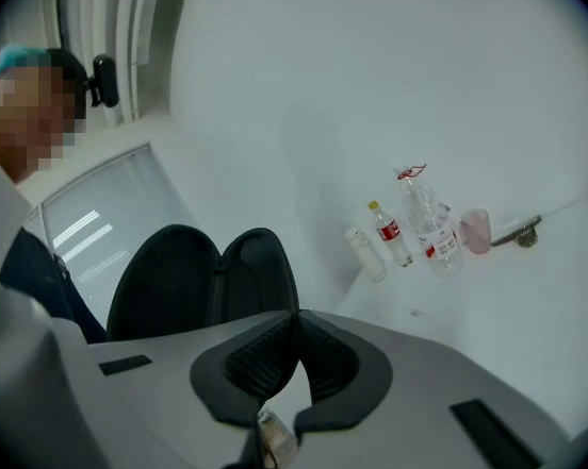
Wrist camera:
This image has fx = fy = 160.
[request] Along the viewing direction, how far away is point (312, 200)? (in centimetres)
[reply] roughly 62.6cm
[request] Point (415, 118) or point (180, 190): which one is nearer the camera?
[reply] point (415, 118)
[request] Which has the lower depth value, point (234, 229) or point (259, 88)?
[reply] point (259, 88)
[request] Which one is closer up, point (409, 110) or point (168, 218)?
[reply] point (409, 110)
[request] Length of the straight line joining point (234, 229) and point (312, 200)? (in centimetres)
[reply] roughly 76.8cm
